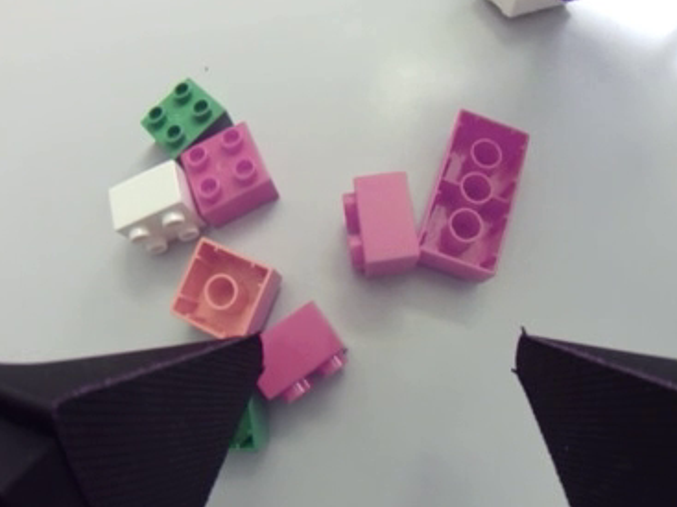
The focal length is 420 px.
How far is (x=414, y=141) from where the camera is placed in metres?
0.182

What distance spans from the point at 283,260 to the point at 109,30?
7.79 inches

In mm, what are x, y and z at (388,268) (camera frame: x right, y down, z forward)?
(18, 5, 153)

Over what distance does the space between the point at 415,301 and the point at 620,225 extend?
107 millimetres

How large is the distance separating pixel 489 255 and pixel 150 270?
5.66 inches

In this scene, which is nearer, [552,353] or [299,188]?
[552,353]

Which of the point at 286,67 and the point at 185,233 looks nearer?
the point at 185,233

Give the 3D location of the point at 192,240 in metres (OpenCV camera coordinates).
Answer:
(-0.064, -0.005, 0.177)

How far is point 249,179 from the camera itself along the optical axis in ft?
0.521

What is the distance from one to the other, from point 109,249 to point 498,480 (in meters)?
0.200

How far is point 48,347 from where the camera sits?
6.70 inches

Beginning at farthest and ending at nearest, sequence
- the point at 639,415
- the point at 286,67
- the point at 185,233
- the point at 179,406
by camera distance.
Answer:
the point at 286,67
the point at 185,233
the point at 179,406
the point at 639,415

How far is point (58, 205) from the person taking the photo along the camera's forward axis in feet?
0.613

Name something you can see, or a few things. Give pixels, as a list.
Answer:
- green brick (246, 424)

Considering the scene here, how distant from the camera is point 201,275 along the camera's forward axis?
0.512 feet

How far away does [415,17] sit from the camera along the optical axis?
19.9cm

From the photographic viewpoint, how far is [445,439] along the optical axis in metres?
0.152

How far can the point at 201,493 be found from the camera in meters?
0.080
